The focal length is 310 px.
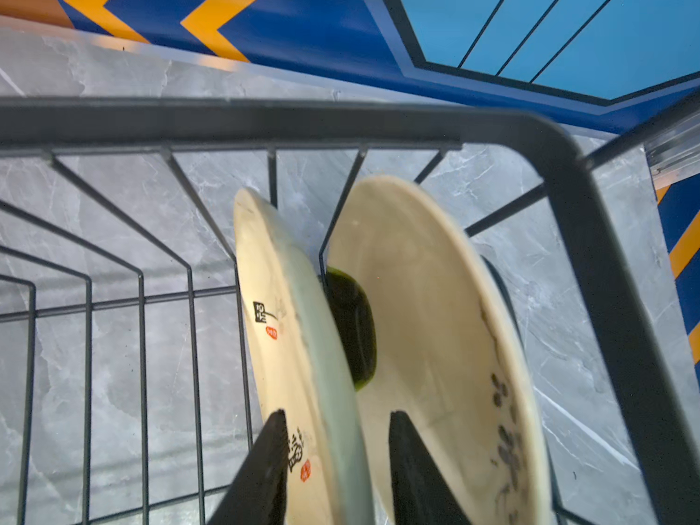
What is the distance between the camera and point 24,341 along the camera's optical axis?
0.593ft

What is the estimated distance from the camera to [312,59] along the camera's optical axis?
0.269 meters

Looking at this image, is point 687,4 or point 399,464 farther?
point 687,4

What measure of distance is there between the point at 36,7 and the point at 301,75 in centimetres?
20.5

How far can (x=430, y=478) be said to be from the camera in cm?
7.0

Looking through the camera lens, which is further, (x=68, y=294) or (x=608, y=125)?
(x=608, y=125)

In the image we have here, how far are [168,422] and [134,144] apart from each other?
0.565 ft

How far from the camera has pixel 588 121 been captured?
333 mm

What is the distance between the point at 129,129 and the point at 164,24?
249 millimetres

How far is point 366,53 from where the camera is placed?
263mm

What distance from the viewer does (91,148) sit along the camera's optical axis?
71 mm

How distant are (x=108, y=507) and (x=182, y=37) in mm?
310

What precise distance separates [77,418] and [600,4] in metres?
0.424

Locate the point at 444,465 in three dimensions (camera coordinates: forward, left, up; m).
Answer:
(0.124, -0.036, -0.072)

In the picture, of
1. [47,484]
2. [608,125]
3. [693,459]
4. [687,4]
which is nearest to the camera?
[693,459]

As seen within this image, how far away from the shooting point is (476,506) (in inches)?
4.20

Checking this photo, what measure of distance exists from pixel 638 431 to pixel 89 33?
0.388 m

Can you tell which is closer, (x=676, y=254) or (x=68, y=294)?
(x=68, y=294)

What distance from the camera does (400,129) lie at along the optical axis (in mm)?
86

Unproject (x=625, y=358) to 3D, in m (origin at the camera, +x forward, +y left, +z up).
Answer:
(0.087, -0.074, -0.024)

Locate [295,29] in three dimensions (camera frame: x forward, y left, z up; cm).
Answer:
(24.5, 4.4, 17.5)

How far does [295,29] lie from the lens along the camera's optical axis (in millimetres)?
243

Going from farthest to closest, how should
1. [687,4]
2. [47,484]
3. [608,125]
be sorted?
[608,125] → [687,4] → [47,484]
